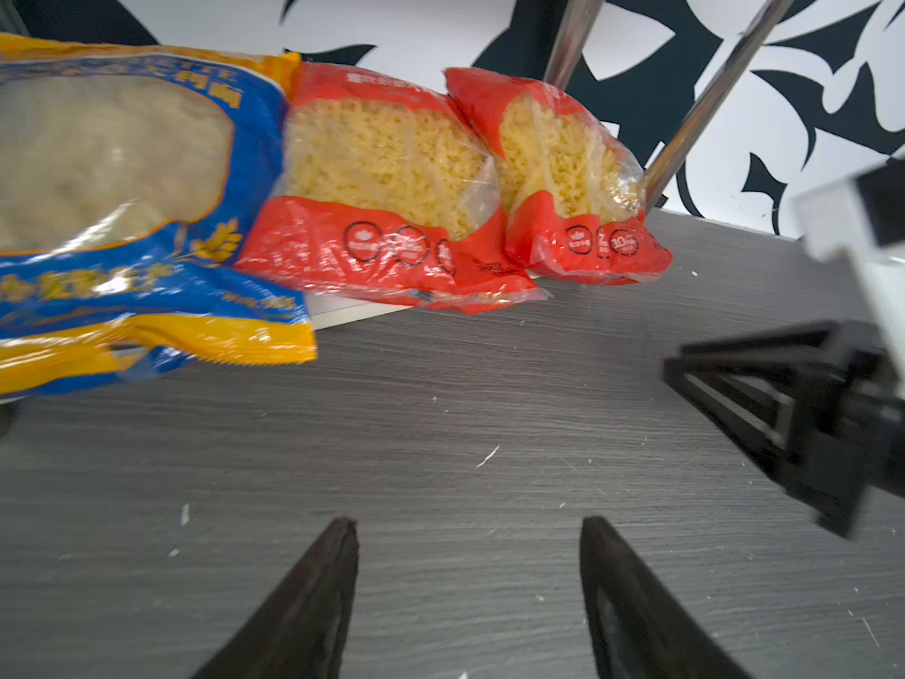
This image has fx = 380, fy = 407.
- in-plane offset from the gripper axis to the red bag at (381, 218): 5 cm to the left, then 4 cm up
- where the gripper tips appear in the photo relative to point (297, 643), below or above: above
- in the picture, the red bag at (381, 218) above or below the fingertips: above
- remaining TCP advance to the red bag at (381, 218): 16 cm
